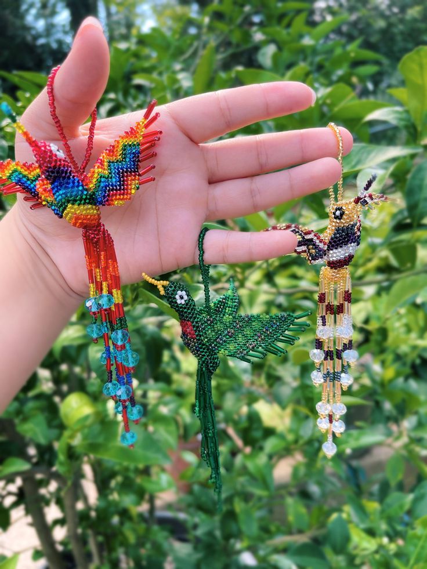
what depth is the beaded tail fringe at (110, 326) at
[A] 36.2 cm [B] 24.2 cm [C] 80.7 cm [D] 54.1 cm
[A]
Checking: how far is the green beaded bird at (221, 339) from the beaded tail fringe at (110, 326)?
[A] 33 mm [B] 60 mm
[B]
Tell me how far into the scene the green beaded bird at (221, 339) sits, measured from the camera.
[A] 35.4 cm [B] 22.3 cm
[A]
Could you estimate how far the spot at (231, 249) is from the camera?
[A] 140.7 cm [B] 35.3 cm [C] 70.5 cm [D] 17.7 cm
[B]
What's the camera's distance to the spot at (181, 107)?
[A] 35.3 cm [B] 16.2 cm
[A]
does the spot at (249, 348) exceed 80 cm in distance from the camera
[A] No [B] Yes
[A]
